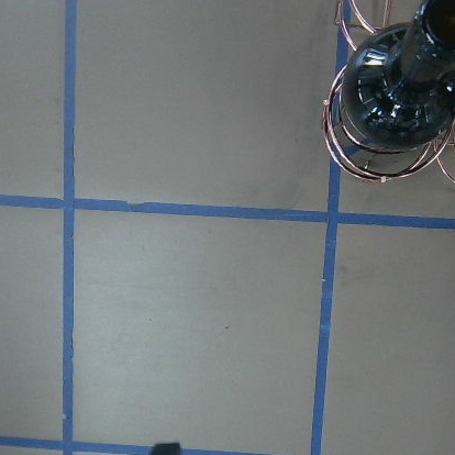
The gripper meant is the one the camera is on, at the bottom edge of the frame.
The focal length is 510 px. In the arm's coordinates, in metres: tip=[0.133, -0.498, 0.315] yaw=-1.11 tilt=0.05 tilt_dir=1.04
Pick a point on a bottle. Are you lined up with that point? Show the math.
Bottle: pixel (404, 76)
Going straight down, the gripper lands at: (319, 301)
Offset right in the image ≈ 0.043 m
Offset up in the image ≈ 0.144 m
Image right, in the arm's axes = (cos(yaw), sin(yaw)) = (cos(-1.11), sin(-1.11)) = (0.445, -0.896)
Image up, in the arm's axes = (-sin(yaw), cos(yaw)) = (0.896, 0.445)
Move = offset right * image right + offset up * image up = 0.043 * (0.445, -0.896) + 0.144 * (0.896, 0.445) = (0.148, 0.026) m
Target = tip + move = (0.133, -0.498) + (0.148, 0.026) = (0.281, -0.472) m
Distance to move = sqrt(0.148^2 + 0.026^2) = 0.150 m
Lined up (within 0.02 m)? 0.150 >= 0.02, so no
